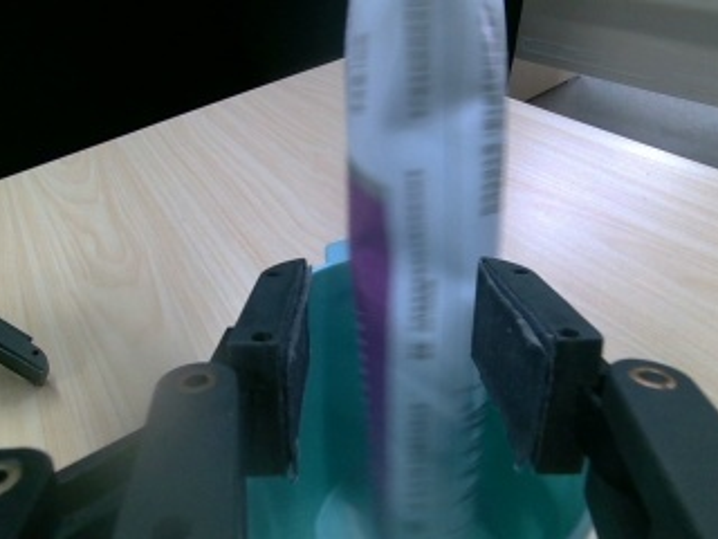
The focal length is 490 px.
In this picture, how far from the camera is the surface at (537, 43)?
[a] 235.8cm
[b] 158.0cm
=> b
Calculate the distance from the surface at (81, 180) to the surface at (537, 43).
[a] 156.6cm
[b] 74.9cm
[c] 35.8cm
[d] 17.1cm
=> a
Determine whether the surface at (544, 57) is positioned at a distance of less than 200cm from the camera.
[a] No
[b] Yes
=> b
